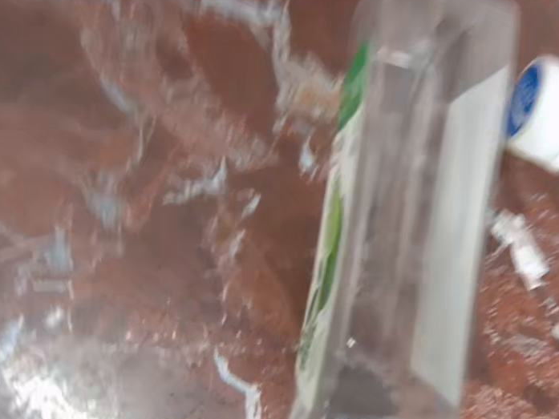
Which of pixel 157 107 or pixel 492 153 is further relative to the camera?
pixel 157 107

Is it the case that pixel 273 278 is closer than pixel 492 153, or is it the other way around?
pixel 492 153

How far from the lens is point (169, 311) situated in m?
0.193

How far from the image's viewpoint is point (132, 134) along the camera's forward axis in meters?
0.195

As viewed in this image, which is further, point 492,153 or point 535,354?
point 535,354

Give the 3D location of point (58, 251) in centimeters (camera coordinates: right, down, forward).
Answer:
(-6.2, 1.3, 19.4)

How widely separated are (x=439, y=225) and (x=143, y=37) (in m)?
0.115

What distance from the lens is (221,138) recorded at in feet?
0.642

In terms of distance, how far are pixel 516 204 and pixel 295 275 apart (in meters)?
0.089

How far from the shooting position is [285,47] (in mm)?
197

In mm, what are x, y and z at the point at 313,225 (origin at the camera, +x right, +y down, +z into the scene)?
(13, 6, 195)

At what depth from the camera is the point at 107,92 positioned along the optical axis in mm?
196

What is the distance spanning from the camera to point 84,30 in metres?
0.196

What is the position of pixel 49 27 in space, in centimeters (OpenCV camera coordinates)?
(-6.4, -5.0, 19.6)

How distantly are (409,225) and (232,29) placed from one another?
9.9 centimetres

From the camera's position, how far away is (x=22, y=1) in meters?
0.196

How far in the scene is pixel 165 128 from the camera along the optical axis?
0.196 metres

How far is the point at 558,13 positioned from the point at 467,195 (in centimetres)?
11.6

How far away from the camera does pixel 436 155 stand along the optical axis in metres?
0.133

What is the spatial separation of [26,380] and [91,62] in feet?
0.304

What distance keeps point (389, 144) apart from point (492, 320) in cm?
9.9
